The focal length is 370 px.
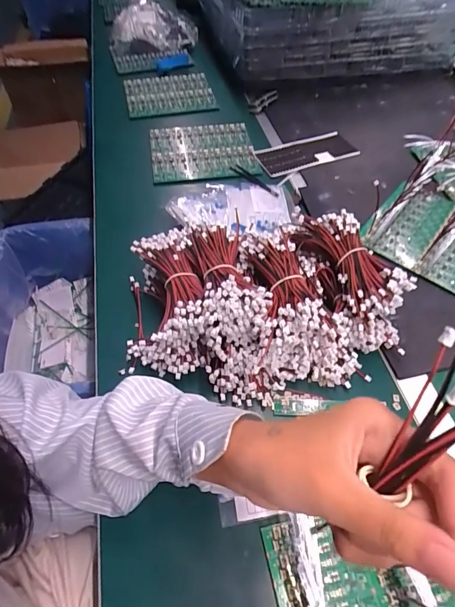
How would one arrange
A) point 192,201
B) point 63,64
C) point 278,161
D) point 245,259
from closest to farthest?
point 245,259, point 192,201, point 278,161, point 63,64

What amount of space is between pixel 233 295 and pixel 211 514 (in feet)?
0.714

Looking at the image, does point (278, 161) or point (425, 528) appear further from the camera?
point (278, 161)

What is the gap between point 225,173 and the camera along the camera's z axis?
26.85 inches

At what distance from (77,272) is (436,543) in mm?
894

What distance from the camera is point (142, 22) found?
90.0 cm

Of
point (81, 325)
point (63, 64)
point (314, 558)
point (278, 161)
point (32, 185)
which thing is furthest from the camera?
point (63, 64)

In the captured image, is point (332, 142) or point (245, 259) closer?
point (245, 259)

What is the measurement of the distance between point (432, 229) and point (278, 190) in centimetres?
25.5

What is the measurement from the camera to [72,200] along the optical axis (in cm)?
116.8

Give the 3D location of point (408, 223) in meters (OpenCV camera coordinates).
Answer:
(0.295, -0.131, 0.597)

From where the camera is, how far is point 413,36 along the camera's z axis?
83.3 cm

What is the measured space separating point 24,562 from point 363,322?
466 millimetres

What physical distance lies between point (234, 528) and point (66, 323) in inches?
24.41

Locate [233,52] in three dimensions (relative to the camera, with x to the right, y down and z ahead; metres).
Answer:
(0.014, -0.582, 0.851)

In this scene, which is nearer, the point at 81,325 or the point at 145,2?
the point at 81,325

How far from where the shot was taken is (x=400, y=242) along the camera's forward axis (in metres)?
0.569

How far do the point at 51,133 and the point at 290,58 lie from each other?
106.7cm

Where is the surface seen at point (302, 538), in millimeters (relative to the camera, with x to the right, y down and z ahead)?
(61, 191, 298)

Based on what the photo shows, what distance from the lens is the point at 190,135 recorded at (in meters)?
0.742

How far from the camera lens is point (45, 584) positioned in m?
0.408

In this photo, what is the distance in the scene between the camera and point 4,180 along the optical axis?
1367 mm

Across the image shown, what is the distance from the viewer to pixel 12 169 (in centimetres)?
136.7
